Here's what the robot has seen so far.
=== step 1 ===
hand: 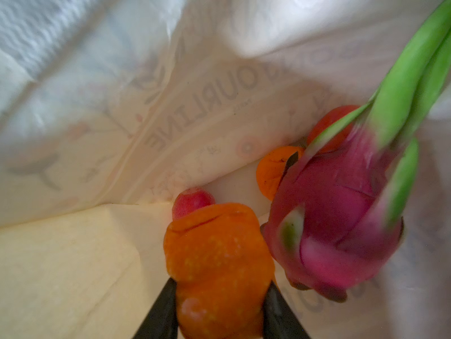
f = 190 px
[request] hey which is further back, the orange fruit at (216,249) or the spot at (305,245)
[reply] spot at (305,245)
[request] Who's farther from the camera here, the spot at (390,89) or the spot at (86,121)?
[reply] spot at (390,89)
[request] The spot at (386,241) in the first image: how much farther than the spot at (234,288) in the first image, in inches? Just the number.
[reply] 1.2
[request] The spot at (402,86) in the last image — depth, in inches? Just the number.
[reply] 4.0
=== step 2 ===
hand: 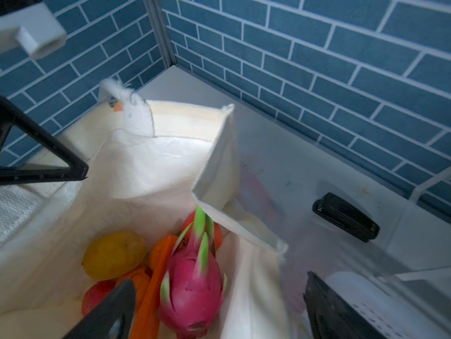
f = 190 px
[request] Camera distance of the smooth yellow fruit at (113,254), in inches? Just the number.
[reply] 10.3
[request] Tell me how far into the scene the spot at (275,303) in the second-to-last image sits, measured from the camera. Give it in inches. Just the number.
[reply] 2.9
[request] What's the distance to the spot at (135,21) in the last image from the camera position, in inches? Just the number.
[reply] 22.3
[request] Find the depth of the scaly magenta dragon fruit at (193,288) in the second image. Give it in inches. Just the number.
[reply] 8.8
